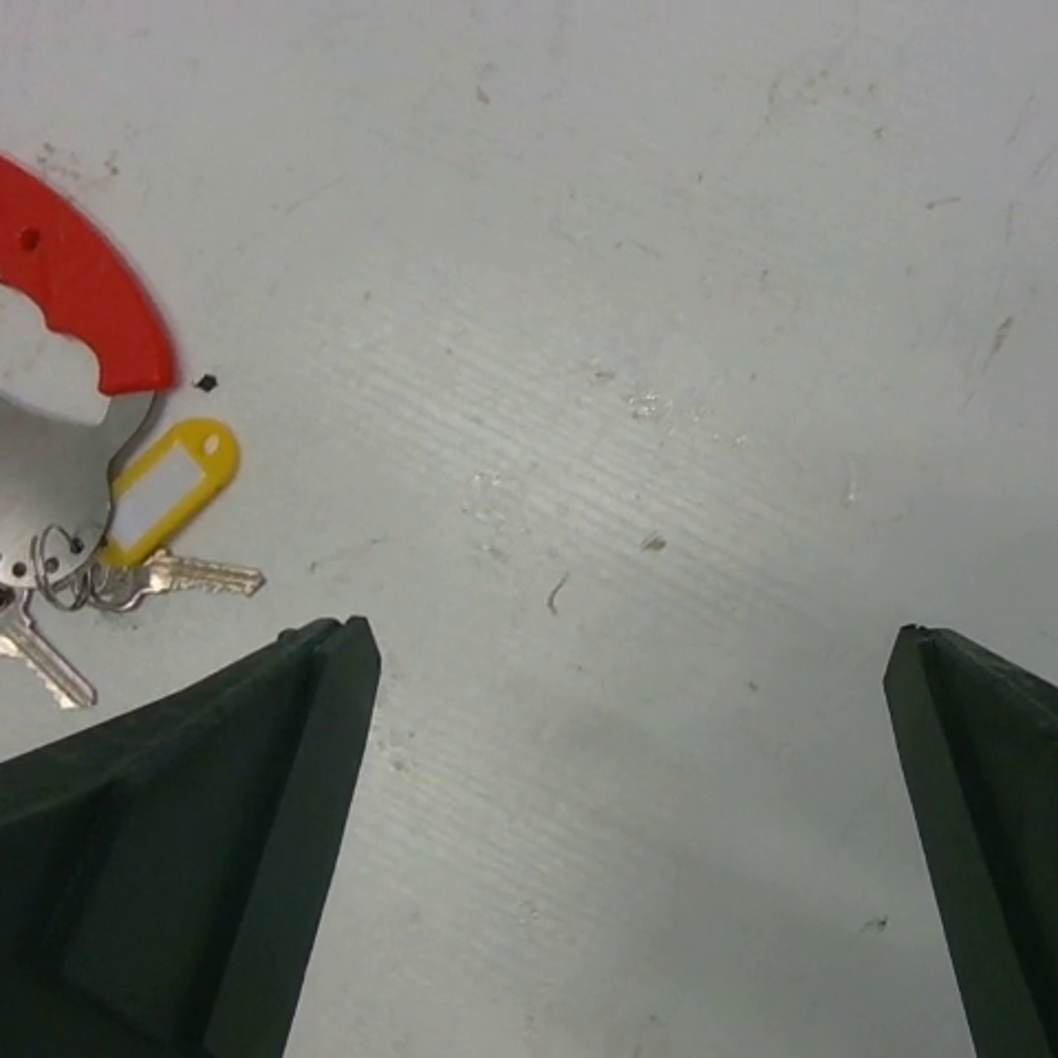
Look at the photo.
**Question:** I'd like the real length of the yellow tag, please. (Unit: m) Just the number.
**Answer:** 0.046

**Question:** The yellow tag — depth, in m? Just the number.
**Answer:** 0.260

